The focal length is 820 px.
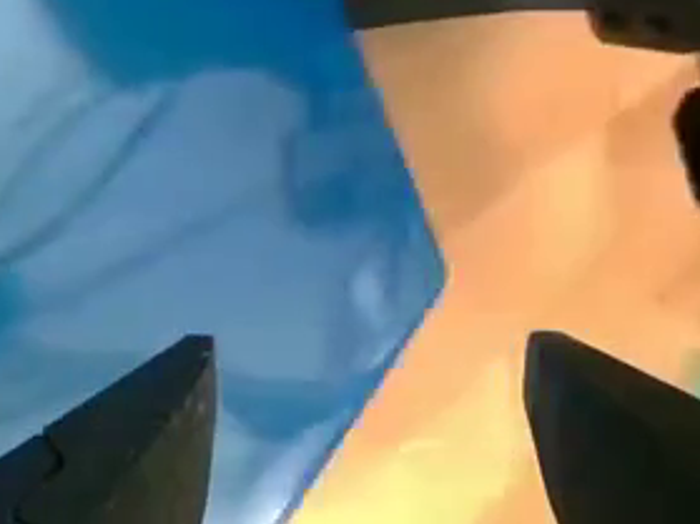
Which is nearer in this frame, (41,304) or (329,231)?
(41,304)

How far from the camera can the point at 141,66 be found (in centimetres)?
15.0

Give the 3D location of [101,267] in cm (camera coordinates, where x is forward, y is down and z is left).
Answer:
(14.6, 0.1, 4.6)

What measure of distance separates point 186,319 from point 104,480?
0.329ft

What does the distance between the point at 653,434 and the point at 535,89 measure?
217 millimetres

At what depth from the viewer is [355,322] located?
0.21m

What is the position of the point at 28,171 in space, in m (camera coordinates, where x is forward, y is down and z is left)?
(0.133, -0.015, 0.055)

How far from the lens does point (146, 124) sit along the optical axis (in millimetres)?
152

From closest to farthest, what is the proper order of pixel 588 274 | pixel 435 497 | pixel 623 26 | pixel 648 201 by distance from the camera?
1. pixel 623 26
2. pixel 435 497
3. pixel 588 274
4. pixel 648 201

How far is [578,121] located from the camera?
0.31 metres

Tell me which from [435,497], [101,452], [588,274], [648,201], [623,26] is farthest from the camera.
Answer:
[648,201]

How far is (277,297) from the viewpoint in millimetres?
185

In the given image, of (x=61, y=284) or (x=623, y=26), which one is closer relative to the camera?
(x=61, y=284)

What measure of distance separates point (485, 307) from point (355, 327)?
2.57 inches

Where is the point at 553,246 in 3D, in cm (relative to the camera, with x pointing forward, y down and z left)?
(29.4, -0.6, -7.0)

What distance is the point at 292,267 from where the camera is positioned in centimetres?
18.8

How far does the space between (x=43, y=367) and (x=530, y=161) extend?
18.8cm

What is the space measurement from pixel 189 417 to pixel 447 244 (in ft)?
0.53

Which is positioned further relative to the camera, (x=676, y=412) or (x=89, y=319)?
(x=89, y=319)

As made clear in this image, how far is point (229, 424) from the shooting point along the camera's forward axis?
0.17 meters

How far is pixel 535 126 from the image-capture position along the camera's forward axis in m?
0.28

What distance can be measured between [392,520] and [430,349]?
0.05 m

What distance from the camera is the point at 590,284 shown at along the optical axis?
32.4 centimetres
